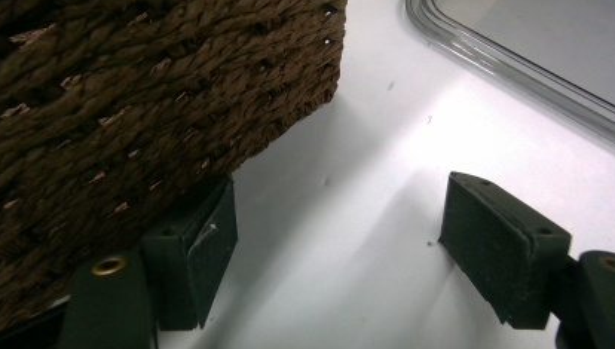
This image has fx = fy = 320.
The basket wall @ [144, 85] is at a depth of seven centimetres.
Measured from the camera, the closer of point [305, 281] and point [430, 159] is point [305, 281].
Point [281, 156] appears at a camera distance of twelve centimetres.
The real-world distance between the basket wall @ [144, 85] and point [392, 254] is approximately eight centimetres.
